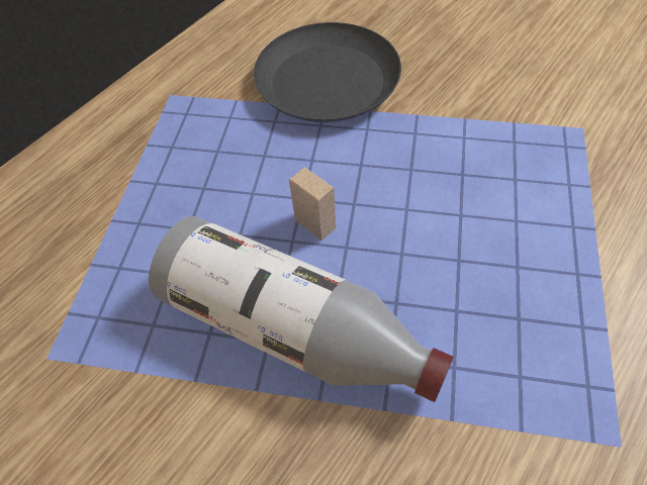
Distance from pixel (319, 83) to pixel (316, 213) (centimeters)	18.2 cm
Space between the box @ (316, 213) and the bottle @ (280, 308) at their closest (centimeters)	4.3 cm
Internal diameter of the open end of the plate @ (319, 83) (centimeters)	13.7 cm
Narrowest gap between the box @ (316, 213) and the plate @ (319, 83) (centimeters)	8.4 cm
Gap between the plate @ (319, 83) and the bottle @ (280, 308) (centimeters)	14.1 cm
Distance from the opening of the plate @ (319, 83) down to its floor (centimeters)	1.5 cm
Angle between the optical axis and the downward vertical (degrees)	34°
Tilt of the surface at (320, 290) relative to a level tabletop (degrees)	13°
